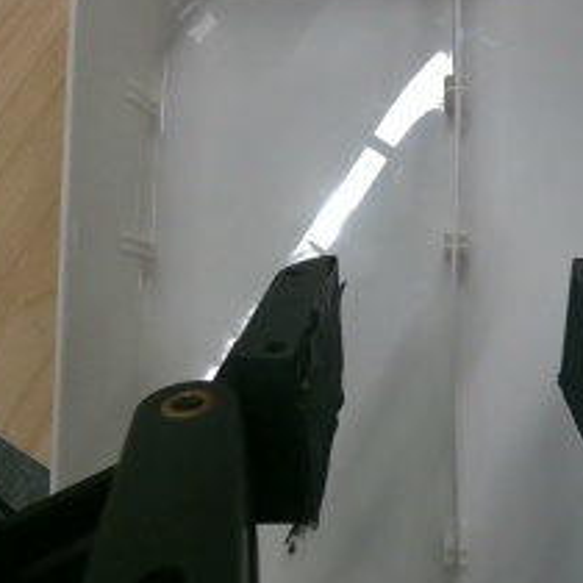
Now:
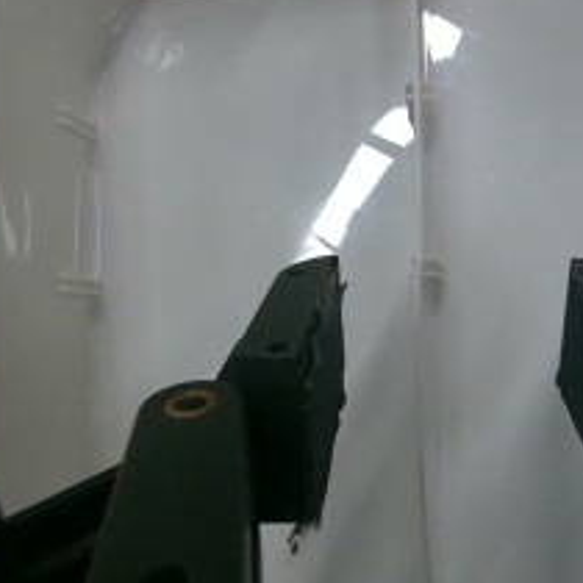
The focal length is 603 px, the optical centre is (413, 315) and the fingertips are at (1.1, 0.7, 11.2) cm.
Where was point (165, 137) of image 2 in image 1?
[219, 116]
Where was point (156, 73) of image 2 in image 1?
[214, 59]
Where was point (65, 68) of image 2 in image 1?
[135, 48]
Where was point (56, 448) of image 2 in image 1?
[110, 396]
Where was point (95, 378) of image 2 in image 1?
[144, 337]
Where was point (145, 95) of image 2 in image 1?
[203, 79]
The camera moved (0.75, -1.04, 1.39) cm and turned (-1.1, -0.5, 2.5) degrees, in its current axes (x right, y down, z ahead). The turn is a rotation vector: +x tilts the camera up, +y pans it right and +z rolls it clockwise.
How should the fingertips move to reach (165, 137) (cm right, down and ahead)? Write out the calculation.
Same point in image 1: (219, 116)
Lens distortion: small
Corrected for the turn = (219, 116) rotated by (1.1, 0.5, -2.5) degrees = (215, 112)
Parallax in x = 215 − 165 = 50 px
Pixels from centre = 215 − 413 = -198 px
Depth = (focal length × move right − pixels from centre × move ahead) ÷ parallax = (603 × 0.75 − (-198) × 1.39) ÷ 50 = (452.25 − (-275.22)) ÷ 50 = 727.47 ÷ 50 = 14.5 cm
Right of the camera = (x − centre x) × depth ÷ focal length = (165 − 413) × 14.5 ÷ 603 = -6.0 cm
Down from the camera = (y − centre y) × depth ÷ focal length = (137 − 315) × 14.5 ÷ 603 = -4.3 cm
Offset = (right, down, depth) − fingertips = (-6.0, -4.3, 14.5) − (1.1, 0.7, 11.2) = (-7.1, -5.0, 3.3) cm
Between the fingers? no
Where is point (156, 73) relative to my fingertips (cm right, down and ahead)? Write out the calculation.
Same point in image 1: (214, 59)
Lens distortion: small
Corrected for the turn = (214, 59) rotated by (1.1, 0.5, -2.5) degrees = (207, 55)
Parallax in x = 207 − 156 = 51 px
Pixels from centre = 207 − 413 = -206 px
Depth = (focal length × move right − pixels from centre × move ahead) ÷ parallax = (603 × 0.75 − (-206) × 1.39) ÷ 51 = (452.25 − (-286.34)) ÷ 51 = 738.59 ÷ 51 = 14.5 cm
Right of the camera = (x − centre x) × depth ÷ focal length = (156 − 413) × 14.5 ÷ 603 = -6.2 cm
Down from the camera = (y − centre y) × depth ÷ focal length = (73 − 315) × 14.5 ÷ 603 = -5.8 cm
Offset = (right, down, depth) − fingertips = (-6.2, -5.8, 14.5) − (1.1, 0.7, 11.2) = (-7.3, -6.5, 3.3) cm
Between the fingers? no
